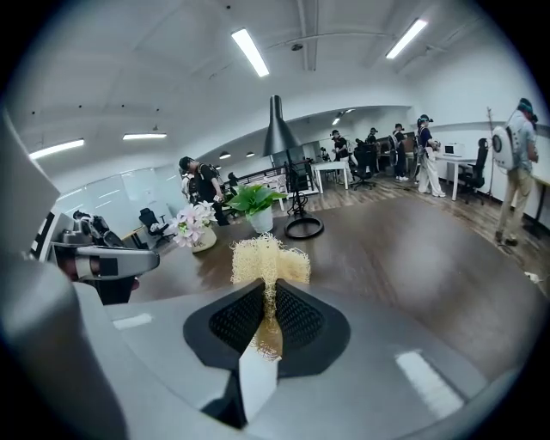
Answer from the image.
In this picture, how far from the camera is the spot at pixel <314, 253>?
Around 32.4 centimetres.
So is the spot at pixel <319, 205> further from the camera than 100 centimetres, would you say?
Yes.
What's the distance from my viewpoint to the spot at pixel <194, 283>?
Around 31.2 centimetres.
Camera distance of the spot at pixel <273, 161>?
Around 445.4 centimetres.
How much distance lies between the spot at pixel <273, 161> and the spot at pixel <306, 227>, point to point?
Around 446.8 centimetres.
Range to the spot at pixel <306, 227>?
Around 45.8 centimetres.
